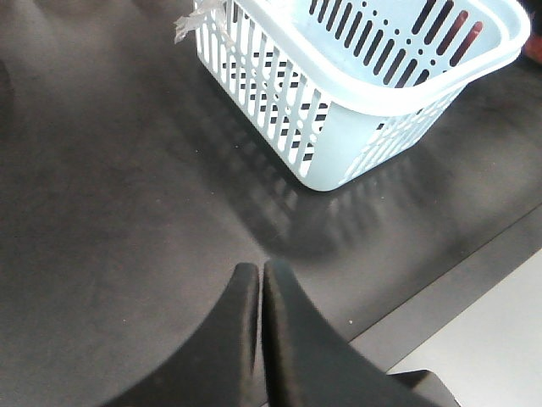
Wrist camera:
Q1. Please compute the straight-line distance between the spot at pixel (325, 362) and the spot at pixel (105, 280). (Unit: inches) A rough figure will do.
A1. approx. 11 inches

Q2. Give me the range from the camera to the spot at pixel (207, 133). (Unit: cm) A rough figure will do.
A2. approx. 42 centimeters

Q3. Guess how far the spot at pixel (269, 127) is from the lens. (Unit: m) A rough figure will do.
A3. approx. 0.39 meters

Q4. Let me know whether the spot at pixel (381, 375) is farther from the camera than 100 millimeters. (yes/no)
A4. no

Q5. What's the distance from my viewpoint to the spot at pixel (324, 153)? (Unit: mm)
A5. approx. 339 millimeters

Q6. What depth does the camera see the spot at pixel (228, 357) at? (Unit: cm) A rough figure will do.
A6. approx. 7 centimeters

